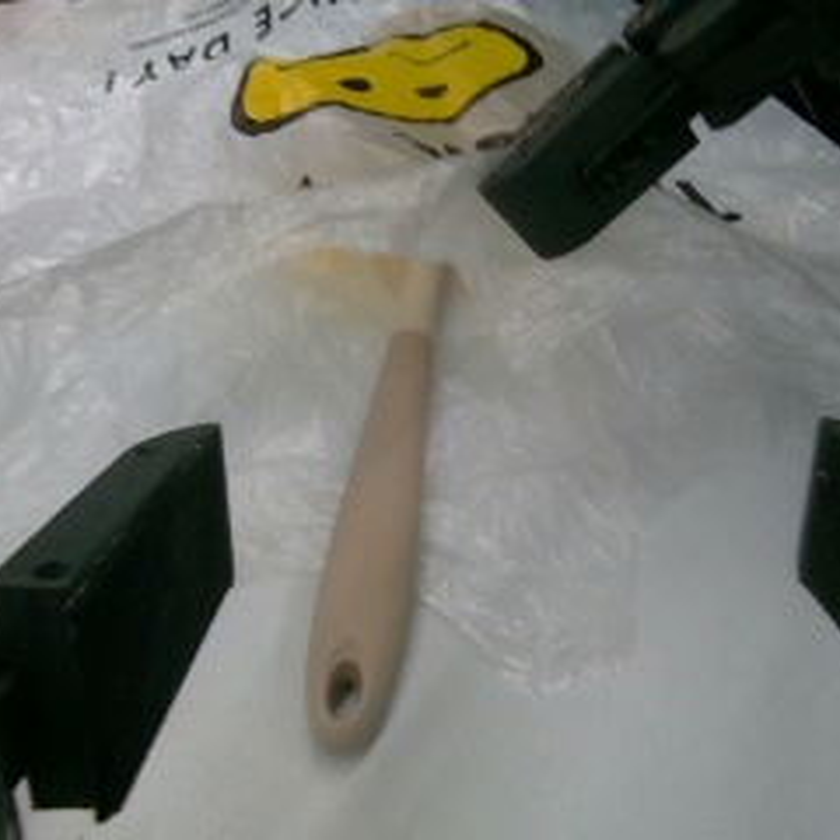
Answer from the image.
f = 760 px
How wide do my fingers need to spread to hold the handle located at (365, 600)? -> 2.1 centimetres
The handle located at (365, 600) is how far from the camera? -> 18.5 centimetres
